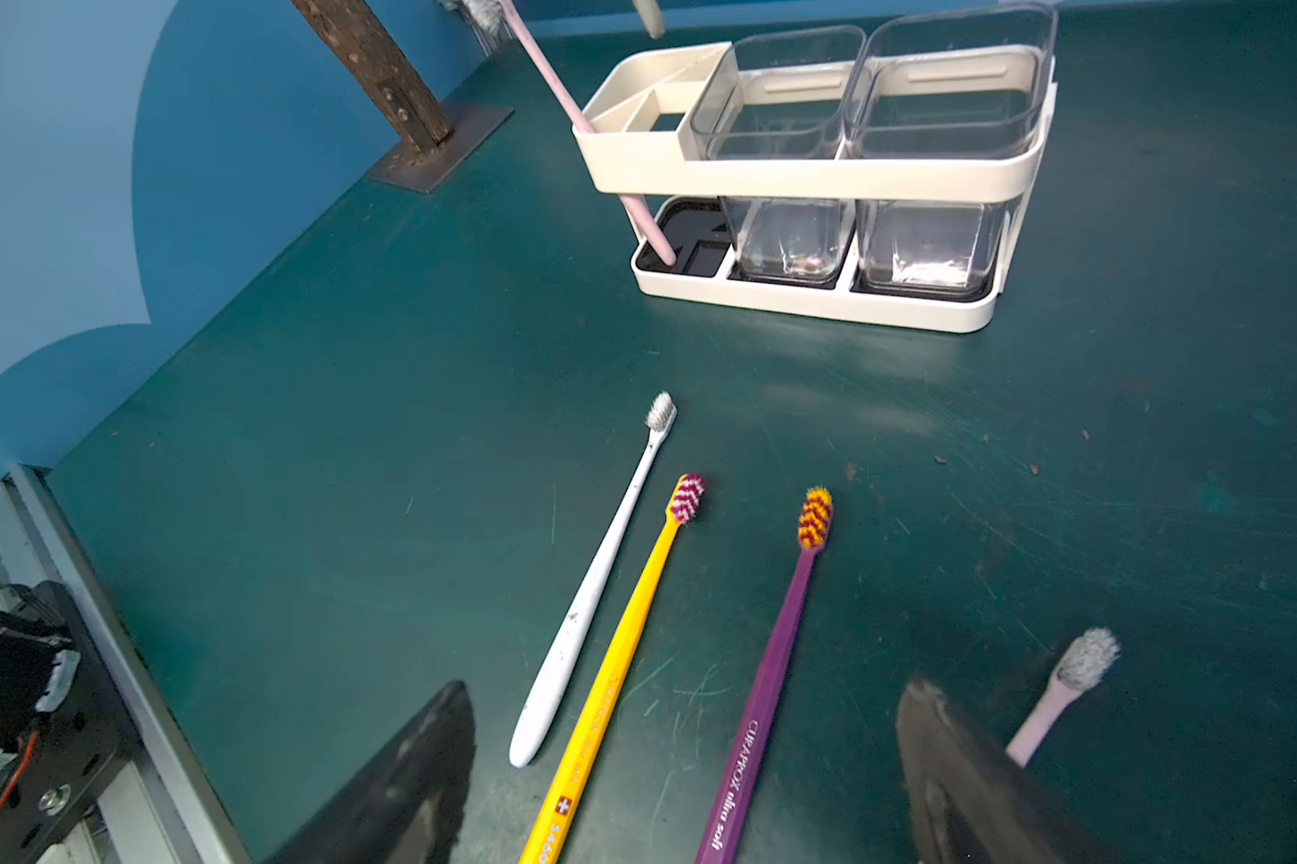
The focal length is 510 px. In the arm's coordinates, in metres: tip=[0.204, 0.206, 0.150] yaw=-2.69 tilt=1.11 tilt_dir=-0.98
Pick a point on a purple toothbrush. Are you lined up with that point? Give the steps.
Purple toothbrush: at (772, 685)
Going straight down, the gripper lands at: (771, 773)
Error right in the image ~ 0.004 m
Error up in the image ~ 0.029 m
Image right, in the arm's axes = (cos(yaw), sin(yaw)) = (cos(-2.69), sin(-2.69)) = (-0.900, -0.436)
Image up, in the arm's axes = (-sin(yaw), cos(yaw)) = (0.436, -0.900)
Move = error right * image right + error up * image up = 0.004 * (-0.900, -0.436) + 0.029 * (0.436, -0.900) = (0.009, -0.028) m
Goal = tip + move = (0.204, 0.206) + (0.009, -0.028) = (0.213, 0.178) m
Distance to move = sqrt(0.009**2 + (-0.028)**2) = 0.029 m
Lined up (within 0.02 m)? 0.029 >= 0.02, so no
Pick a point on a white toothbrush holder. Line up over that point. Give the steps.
White toothbrush holder: at (813, 176)
Going straight down, the gripper lands at: (771, 773)
Error right in the image ~ 0.055 m
Error up in the image ~ 0.222 m
Image right, in the arm's axes = (cos(yaw), sin(yaw)) = (cos(-2.69), sin(-2.69)) = (-0.900, -0.436)
Image up, in the arm's axes = (-sin(yaw), cos(yaw)) = (0.436, -0.900)
Move = error right * image right + error up * image up = 0.055 * (-0.900, -0.436) + 0.222 * (0.436, -0.900) = (0.047, -0.224) m
Goal = tip + move = (0.204, 0.206) + (0.047, -0.224) = (0.251, -0.018) m
Distance to move = sqrt(0.047**2 + (-0.224)**2) = 0.229 m
Lined up before the move (within 0.02 m)? 0.229 >= 0.02, so no
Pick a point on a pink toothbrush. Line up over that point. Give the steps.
Pink toothbrush: at (578, 119)
Going straight down, the gripper lands at: (771, 773)
Error right in the image ~ -0.060 m
Error up in the image ~ 0.271 m
Image right, in the arm's axes = (cos(yaw), sin(yaw)) = (cos(-2.69), sin(-2.69)) = (-0.900, -0.436)
Image up, in the arm's axes = (-sin(yaw), cos(yaw)) = (0.436, -0.900)
Move = error right * image right + error up * image up = -0.060 * (-0.900, -0.436) + 0.271 * (0.436, -0.900) = (0.172, -0.218) m
Goal = tip + move = (0.204, 0.206) + (0.172, -0.218) = (0.376, -0.012) m
Distance to move = sqrt(0.172**2 + (-0.218)**2) = 0.278 m
Lined up before the move (within 0.02 m)? 0.278 >= 0.02, so no
